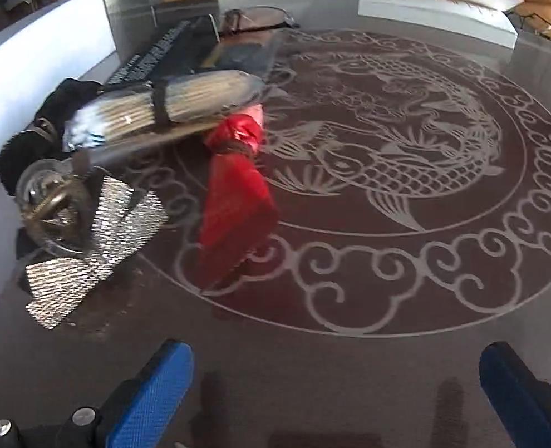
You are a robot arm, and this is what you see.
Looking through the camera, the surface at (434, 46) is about 11.6 inches away.
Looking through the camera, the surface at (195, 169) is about 7.8 inches away.
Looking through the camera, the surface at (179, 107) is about 7.9 inches away.
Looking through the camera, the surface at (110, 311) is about 5.7 inches away.
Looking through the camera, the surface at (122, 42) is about 15.9 inches away.
